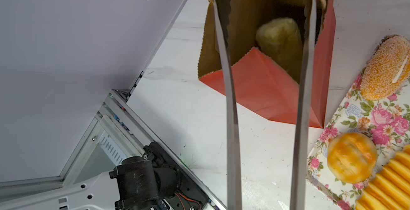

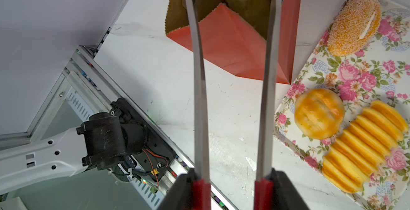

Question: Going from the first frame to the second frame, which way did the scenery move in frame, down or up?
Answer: Up.

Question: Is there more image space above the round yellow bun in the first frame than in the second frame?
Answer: Yes.

